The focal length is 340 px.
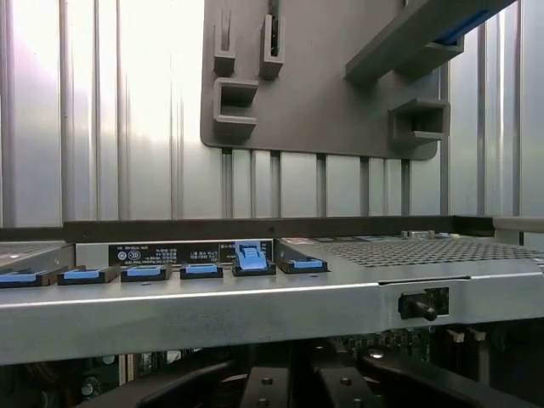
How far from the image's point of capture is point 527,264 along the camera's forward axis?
14.1 centimetres

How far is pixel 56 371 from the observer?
17.3 centimetres

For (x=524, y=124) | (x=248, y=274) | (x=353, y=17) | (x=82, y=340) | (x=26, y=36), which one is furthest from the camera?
(x=524, y=124)

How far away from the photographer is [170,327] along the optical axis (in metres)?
0.100

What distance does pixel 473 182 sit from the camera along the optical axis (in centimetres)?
31.5

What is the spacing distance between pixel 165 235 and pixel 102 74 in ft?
0.437

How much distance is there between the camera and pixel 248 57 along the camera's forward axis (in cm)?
26.8

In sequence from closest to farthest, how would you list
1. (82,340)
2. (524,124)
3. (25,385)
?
(82,340)
(25,385)
(524,124)

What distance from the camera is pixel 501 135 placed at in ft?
1.058

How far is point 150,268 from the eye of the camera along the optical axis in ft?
0.403

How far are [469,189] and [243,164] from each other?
215mm

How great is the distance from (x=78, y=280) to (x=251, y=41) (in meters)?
0.227

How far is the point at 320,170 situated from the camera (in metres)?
0.287

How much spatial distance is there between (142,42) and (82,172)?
0.111m

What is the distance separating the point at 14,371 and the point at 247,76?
0.243 meters

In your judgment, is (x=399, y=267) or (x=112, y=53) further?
(x=112, y=53)

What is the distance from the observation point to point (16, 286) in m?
0.110

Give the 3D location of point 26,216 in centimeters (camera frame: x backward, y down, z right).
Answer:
(-24.5, 0.6, -18.0)

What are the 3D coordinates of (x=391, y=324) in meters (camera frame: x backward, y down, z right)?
(-0.114, 0.040, 0.041)

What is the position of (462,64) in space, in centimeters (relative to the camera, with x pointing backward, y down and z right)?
(-31.6, -13.8, 18.3)

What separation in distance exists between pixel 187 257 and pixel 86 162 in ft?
0.347

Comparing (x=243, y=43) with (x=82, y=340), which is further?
(x=243, y=43)

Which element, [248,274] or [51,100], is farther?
[51,100]
